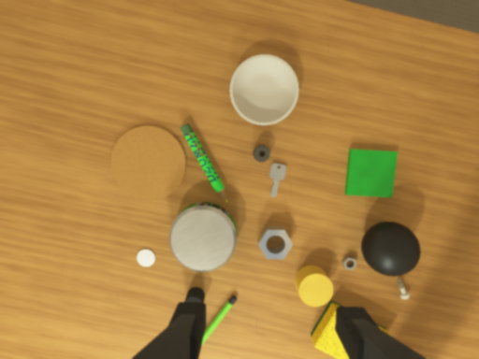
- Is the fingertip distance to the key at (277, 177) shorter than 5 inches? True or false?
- False
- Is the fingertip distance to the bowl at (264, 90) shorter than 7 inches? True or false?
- False
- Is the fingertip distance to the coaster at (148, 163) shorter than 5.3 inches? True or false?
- False
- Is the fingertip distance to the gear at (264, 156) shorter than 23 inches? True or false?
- True
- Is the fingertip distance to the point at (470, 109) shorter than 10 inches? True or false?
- False
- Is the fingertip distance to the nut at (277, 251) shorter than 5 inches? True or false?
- False
